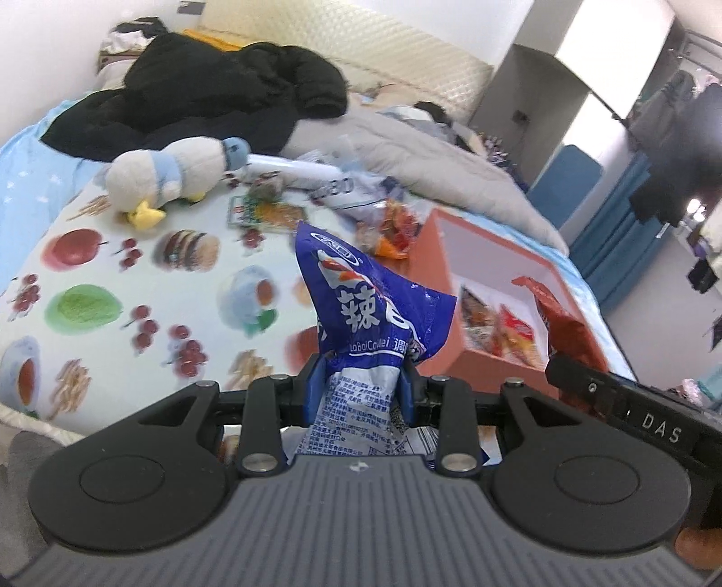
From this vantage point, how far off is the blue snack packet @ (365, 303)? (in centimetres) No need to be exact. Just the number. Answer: 14
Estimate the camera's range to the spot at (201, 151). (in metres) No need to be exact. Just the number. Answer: 0.48
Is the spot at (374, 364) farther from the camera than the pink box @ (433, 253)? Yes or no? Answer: No
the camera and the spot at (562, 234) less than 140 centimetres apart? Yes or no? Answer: No
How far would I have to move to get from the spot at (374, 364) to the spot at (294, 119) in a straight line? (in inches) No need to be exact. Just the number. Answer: 31
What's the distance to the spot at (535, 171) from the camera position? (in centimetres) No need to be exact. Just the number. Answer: 190
